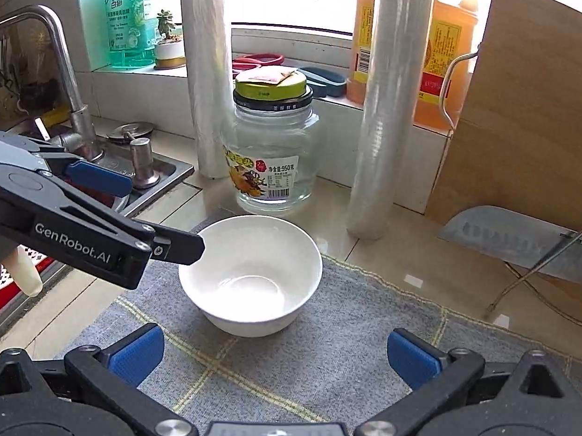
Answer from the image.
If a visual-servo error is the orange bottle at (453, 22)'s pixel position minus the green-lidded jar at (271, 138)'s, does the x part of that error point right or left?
Right.
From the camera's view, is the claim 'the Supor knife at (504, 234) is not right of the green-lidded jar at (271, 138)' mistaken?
Yes.
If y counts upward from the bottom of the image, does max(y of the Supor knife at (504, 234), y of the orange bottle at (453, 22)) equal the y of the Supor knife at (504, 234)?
No.
